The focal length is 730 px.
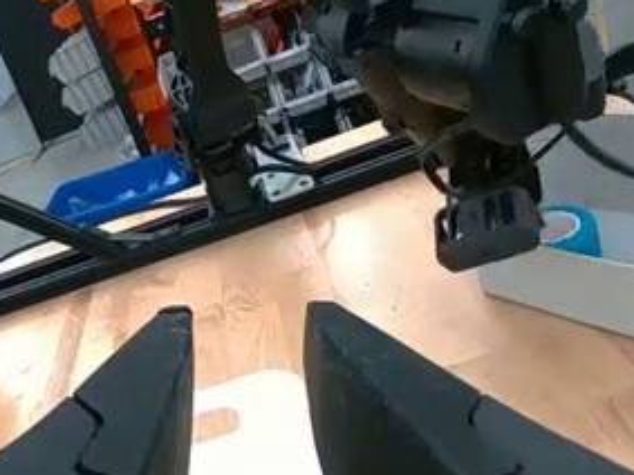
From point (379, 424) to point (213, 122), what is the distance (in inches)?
25.28

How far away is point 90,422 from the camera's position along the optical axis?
66mm

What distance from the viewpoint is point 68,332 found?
68.5cm

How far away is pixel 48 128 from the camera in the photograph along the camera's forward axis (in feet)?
16.32

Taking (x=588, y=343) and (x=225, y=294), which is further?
(x=225, y=294)

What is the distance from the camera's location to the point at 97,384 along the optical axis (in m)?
0.07

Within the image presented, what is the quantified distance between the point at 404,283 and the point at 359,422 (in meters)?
0.51

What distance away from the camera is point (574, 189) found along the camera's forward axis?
591 millimetres

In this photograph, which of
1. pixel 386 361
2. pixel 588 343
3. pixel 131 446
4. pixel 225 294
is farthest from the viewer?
pixel 225 294

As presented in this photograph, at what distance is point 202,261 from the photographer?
2.415 feet

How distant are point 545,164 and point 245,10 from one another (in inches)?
75.67

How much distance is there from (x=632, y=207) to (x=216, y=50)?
1.191 ft

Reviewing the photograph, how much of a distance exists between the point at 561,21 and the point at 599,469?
12.20 inches

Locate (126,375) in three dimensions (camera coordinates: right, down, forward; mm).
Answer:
(-21, 15, 77)

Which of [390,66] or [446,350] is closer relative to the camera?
[390,66]

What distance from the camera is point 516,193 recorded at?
438 mm

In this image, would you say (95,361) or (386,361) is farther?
(95,361)

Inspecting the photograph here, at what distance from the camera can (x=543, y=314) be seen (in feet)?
1.69

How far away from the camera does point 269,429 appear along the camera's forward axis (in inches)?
15.88

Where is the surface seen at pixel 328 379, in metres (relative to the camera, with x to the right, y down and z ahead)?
(0.001, 0.018, 0.094)

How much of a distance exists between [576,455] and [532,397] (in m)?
0.40

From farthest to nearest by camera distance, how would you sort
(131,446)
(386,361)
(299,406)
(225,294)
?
(225,294) → (299,406) → (386,361) → (131,446)

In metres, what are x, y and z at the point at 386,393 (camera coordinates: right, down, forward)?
(0.007, 0.016, 0.078)
